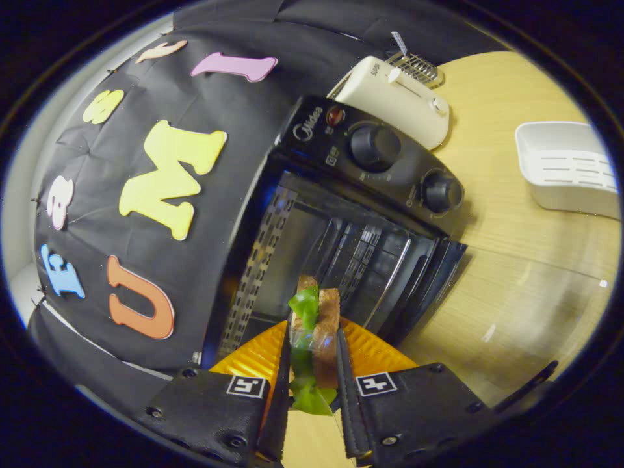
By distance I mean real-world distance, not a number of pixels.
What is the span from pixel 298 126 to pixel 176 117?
0.624m

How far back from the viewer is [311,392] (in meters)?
0.088

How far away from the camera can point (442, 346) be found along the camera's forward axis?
13.9 cm

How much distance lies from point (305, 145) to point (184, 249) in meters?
0.554

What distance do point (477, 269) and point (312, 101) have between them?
0.197 m

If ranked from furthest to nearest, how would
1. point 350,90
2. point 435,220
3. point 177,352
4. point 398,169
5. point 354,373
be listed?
point 177,352
point 350,90
point 435,220
point 398,169
point 354,373

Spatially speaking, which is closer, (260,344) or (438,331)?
(260,344)

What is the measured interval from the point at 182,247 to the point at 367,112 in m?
0.571

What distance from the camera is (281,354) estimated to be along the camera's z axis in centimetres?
8.9

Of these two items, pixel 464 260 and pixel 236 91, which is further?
pixel 236 91

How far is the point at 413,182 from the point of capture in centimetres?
13.6

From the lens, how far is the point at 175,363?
1.804 feet

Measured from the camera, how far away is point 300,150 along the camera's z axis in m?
0.102

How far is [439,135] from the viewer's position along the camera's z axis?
206 mm

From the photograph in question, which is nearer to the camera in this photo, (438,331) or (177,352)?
(438,331)

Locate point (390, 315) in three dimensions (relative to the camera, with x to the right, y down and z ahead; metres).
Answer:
(0.081, 0.094, 0.188)

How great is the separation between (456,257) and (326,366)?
148mm

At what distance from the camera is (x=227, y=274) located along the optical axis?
10.2cm

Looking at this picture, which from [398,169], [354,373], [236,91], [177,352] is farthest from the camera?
[177,352]

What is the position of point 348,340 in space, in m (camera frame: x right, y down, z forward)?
(0.021, 0.069, 0.104)

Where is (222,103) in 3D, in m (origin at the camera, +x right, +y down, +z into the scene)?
(-0.254, -0.436, 0.446)

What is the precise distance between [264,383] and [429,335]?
0.580 feet

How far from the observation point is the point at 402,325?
17.5 cm
